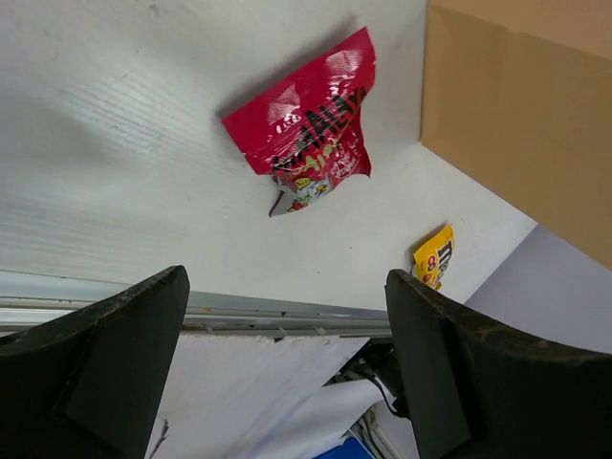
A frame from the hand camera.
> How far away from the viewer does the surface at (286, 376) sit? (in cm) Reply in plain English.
The surface at (286, 376) has a depth from the camera of 44.5 cm.
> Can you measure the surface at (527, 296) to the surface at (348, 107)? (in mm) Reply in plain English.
Measured point to point, the surface at (527, 296) and the surface at (348, 107) are 739 mm apart.
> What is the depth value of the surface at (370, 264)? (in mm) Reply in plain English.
The camera sees the surface at (370, 264) at a depth of 391 mm.
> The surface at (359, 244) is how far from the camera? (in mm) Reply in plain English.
The surface at (359, 244) sits 350 mm from the camera.
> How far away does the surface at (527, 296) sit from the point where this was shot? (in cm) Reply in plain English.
From the viewpoint of this photo, the surface at (527, 296) is 76.1 cm away.
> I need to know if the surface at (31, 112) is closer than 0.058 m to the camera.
no
